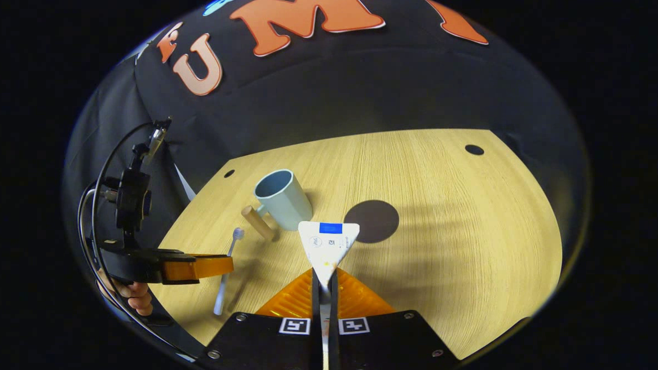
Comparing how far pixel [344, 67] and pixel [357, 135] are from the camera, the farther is pixel [357, 135].
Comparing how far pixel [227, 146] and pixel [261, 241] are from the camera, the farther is pixel [227, 146].
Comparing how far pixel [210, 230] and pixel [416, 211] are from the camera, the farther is pixel [210, 230].
